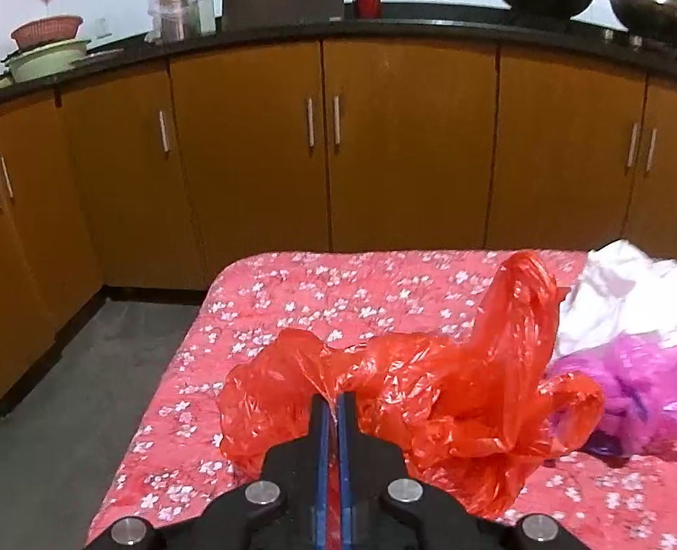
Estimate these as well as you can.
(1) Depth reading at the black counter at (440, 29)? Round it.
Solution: Around 31 inches.
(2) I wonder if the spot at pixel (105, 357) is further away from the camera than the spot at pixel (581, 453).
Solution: Yes.
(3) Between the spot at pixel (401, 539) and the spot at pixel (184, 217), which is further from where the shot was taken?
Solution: The spot at pixel (184, 217).
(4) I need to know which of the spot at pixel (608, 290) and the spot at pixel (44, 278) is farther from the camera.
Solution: The spot at pixel (44, 278).
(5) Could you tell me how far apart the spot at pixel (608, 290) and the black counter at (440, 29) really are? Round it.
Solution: Around 30 inches.
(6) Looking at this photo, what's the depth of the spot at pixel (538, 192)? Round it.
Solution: Around 37 inches.
